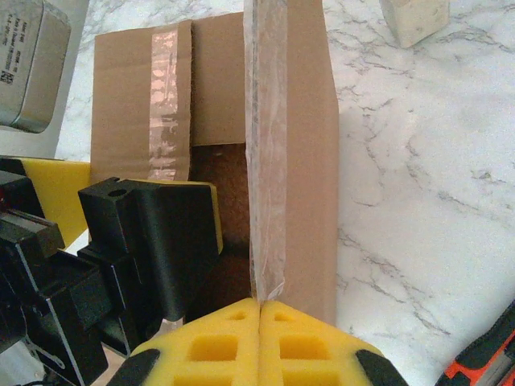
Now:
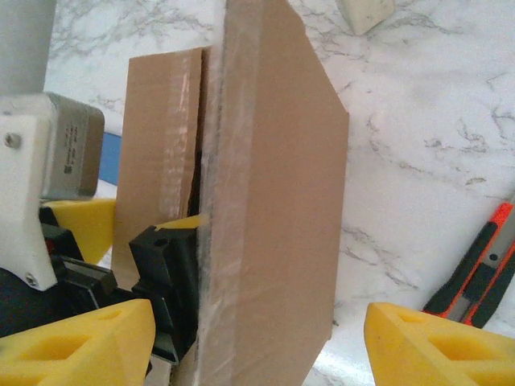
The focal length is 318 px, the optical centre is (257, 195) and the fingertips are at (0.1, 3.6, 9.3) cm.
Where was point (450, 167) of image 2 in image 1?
[499, 204]
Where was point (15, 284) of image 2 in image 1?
out of view
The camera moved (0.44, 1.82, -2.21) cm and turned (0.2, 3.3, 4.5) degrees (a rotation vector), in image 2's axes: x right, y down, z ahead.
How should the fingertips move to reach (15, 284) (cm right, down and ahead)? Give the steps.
In image 1: out of view, so can't triangulate
Estimated depth ≈ 12.9 cm
Right of the camera = (x − centre x) × depth ÷ focal length = (15 − 257) × 12.9 ÷ 318 = -9.8 cm
Down from the camera = (y − centre y) × depth ÷ focal length = (284 − 195) × 12.9 ÷ 318 = 3.6 cm
Offset = (right, down, depth) − fingertips = (-9.8, 3.6, 12.9) − (0.1, 3.6, 9.3) = (-9.9, 0.0, 3.6) cm
Would the fingertips close on that exact spot? no
